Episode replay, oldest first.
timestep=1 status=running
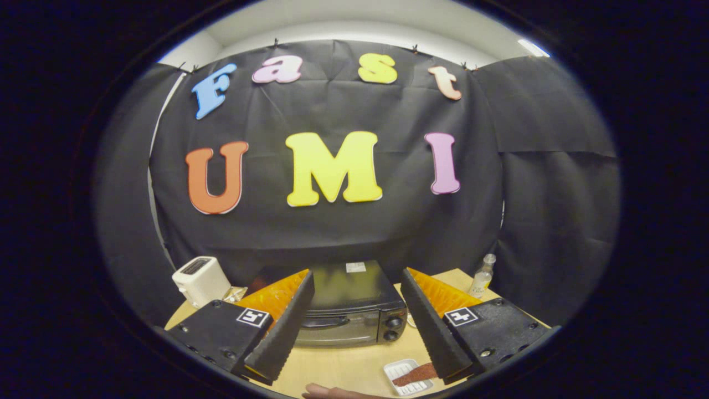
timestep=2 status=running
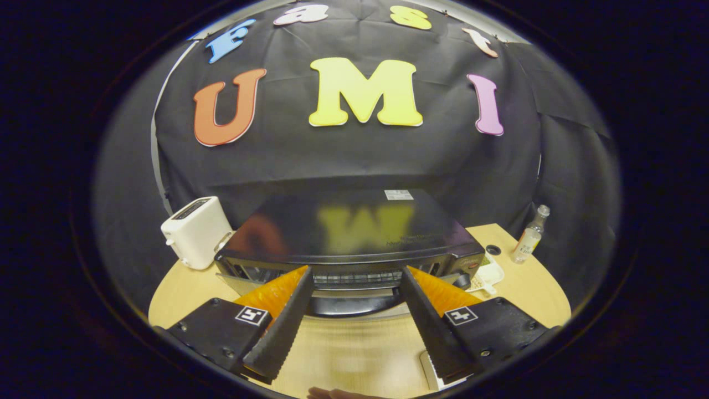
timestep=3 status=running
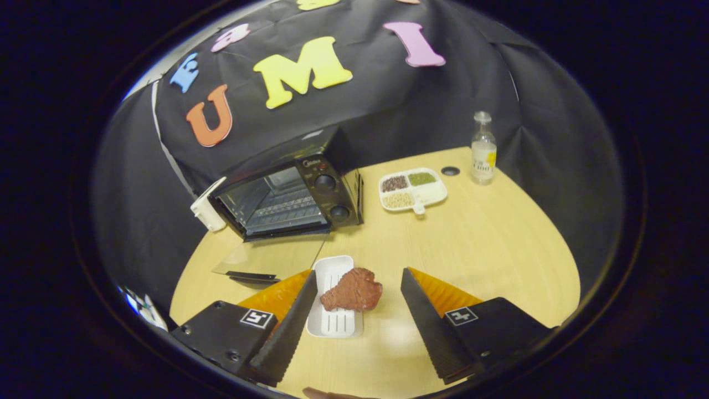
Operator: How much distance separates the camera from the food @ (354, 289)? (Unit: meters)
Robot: approx. 0.180 m
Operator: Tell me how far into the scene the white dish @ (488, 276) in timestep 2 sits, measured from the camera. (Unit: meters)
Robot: approx. 0.310 m
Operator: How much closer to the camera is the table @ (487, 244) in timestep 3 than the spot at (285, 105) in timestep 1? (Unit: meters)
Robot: 0.317 m
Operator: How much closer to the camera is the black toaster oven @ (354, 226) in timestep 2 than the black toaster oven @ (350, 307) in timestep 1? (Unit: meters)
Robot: 0.041 m
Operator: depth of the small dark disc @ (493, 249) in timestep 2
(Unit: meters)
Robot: approx. 0.419 m
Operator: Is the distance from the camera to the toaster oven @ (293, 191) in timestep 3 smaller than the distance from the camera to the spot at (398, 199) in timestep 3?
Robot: nope
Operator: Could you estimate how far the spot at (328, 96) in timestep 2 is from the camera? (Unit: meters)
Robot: approx. 0.438 m
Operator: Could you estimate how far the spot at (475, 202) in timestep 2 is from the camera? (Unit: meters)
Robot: approx. 0.620 m
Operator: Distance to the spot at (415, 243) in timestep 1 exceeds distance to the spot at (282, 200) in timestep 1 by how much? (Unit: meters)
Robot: approx. 0.103 m
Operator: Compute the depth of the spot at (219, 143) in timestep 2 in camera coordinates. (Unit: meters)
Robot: approx. 0.431 m
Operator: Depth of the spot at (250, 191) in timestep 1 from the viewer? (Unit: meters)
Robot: approx. 0.569 m
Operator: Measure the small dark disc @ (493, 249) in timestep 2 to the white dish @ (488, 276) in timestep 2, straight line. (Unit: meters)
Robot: approx. 0.152 m
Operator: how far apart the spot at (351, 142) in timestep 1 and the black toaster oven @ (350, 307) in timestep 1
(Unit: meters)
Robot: approx. 0.605 m
